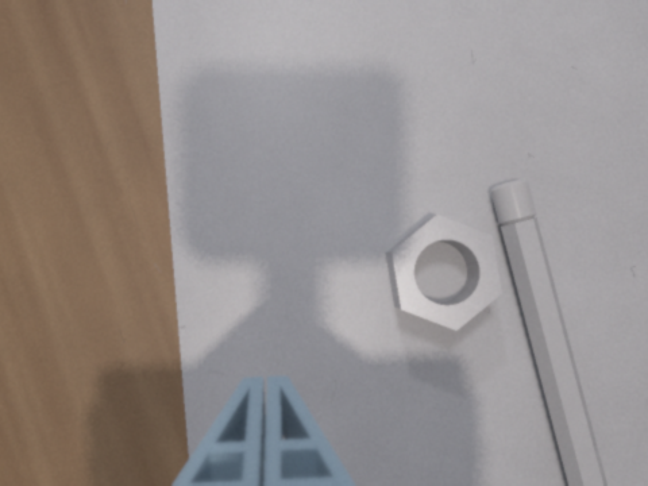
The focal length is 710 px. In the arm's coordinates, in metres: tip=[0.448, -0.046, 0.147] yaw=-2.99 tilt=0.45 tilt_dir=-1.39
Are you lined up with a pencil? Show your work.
Pencil: pixel (548, 334)
Going straight down, the gripper lands at: (279, 343)
Error right in the picture ≈ 0.070 m
Error up in the picture ≈ 0.000 m
Picture right, in the arm's axes = (cos(yaw), sin(yaw)) = (cos(-2.99), sin(-2.99)) = (-0.989, -0.151)
Picture up, in the arm's axes = (-sin(yaw), cos(yaw)) = (0.151, -0.989)
Move = error right · picture right + error up · picture up = 0.070 · (-0.989, -0.151) + 0.000 · (0.151, -0.989) = (-0.069, -0.011) m
New position = tip + move = (0.448, -0.046) + (-0.069, -0.011) = (0.379, -0.057) m
Distance to move = √((-0.069)² + (-0.011)²) = 0.070 m
Lined up (within 0.02 m)? 0.070 ≥ 0.02, so no
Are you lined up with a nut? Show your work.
Nut: pixel (475, 263)
Going straight down, the gripper lands at: (279, 343)
Error right in the picture ≈ 0.052 m
Error up in the picture ≈ 0.019 m
Picture right, in the arm's axes = (cos(yaw), sin(yaw)) = (cos(-2.99), sin(-2.99)) = (-0.989, -0.151)
Picture up, in the arm's axes = (-sin(yaw), cos(yaw)) = (0.151, -0.989)
Move = error right · picture right + error up · picture up = 0.052 · (-0.989, -0.151) + 0.019 · (0.151, -0.989) = (-0.049, -0.027) m
New position = tip + move = (0.448, -0.046) + (-0.049, -0.027) = (0.399, -0.073) m
Distance to move = √((-0.049)² + (-0.027)²) = 0.056 m
Lined up (within 0.02 m)? 0.056 ≥ 0.02, so no
